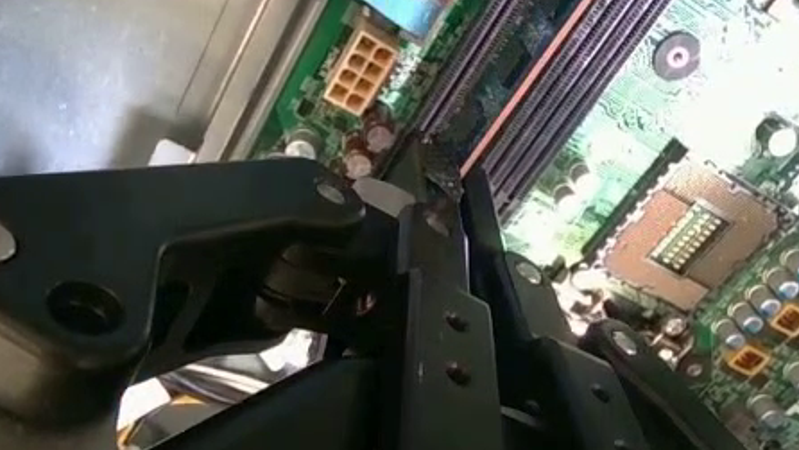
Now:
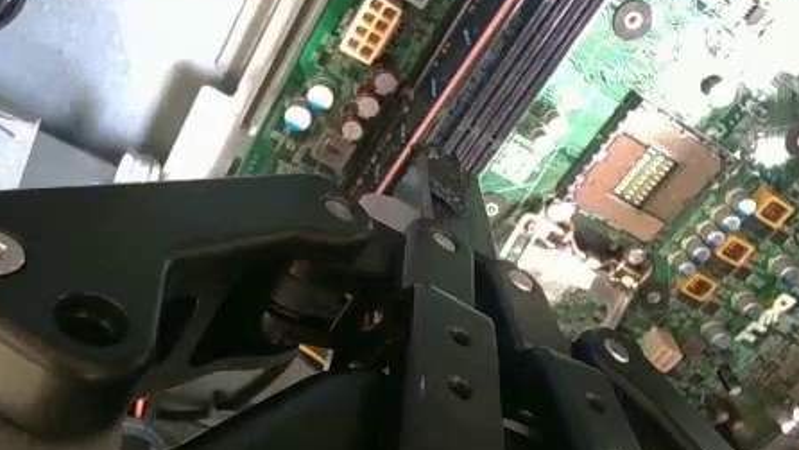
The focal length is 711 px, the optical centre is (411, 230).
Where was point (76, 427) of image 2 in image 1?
on the gripper
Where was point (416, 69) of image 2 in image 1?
[416, 117]
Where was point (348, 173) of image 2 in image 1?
hidden
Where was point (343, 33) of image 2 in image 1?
[327, 77]
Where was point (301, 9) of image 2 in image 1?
[277, 48]
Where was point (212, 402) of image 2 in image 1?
out of view
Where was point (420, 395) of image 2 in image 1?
on the gripper
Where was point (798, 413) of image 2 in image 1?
out of view
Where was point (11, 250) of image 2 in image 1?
on the gripper
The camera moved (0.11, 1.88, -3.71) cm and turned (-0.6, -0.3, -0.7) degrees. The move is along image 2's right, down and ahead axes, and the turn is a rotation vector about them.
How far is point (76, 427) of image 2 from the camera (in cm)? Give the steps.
Same point in image 1: it moves with the camera, so can't triangulate
Depth ~ 6.7 cm
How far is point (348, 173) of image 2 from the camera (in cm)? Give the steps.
Same point in image 1: hidden, so can't triangulate
Depth ~ 22.9 cm
